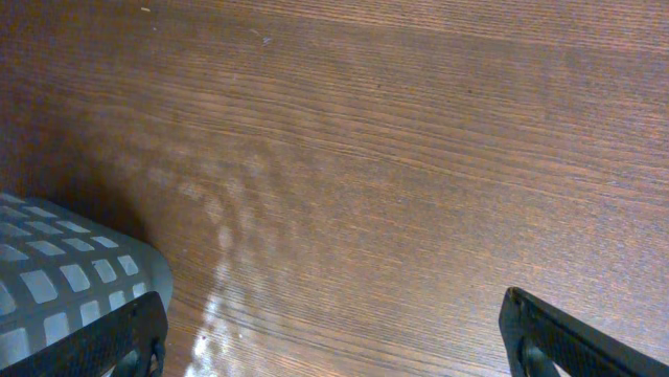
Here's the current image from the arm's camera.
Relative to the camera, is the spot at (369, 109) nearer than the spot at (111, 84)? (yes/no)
yes
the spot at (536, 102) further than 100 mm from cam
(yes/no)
yes
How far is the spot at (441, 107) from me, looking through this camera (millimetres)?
258 mm
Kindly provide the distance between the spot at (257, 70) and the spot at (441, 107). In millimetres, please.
156 mm
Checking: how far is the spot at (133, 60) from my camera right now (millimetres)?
317 mm
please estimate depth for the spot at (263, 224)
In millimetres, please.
291 mm
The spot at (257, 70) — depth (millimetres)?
290 mm
